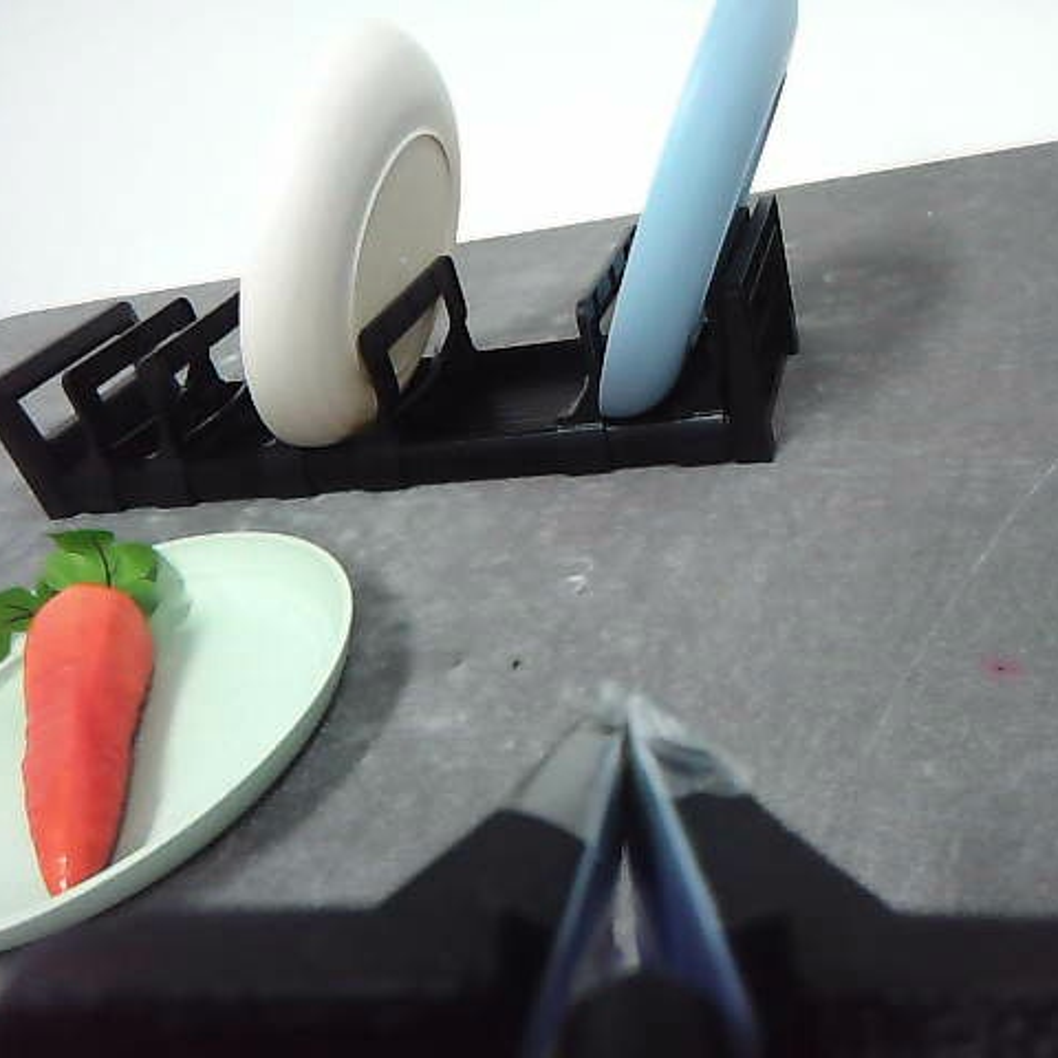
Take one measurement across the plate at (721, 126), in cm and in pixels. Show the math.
True size ≈ 3.0 cm
Opposite edges: (651, 192), (730, 218)
Apparent size = √((730 - 651)² + (218 - 192)²) = 83 px
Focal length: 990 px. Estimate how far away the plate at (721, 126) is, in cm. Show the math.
Distance from the camera = focal length × true size / apparent size = 990 × 3.0 / 83 = 35.8 cm
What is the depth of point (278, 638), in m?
0.386
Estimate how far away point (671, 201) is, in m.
0.345
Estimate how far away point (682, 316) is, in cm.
37.8
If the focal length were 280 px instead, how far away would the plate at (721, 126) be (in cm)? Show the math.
Distance from the camera = focal length × true size / apparent size = 280 × 3.0 / 83 = 10.1 cm
